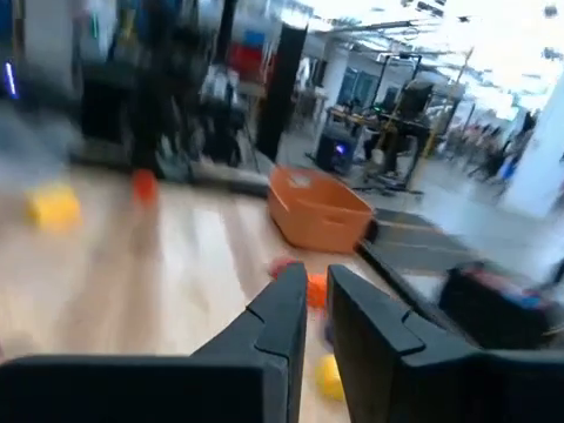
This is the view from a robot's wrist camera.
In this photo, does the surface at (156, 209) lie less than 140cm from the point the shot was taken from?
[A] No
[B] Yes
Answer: B
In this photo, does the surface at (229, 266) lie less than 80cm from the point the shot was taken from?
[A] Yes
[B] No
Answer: A
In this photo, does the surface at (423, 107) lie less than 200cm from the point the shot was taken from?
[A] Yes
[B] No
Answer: B
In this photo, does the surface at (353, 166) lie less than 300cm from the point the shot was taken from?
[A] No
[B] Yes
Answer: A
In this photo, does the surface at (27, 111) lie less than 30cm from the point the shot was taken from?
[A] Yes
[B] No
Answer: B
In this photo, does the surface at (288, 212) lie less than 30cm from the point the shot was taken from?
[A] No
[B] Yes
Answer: A
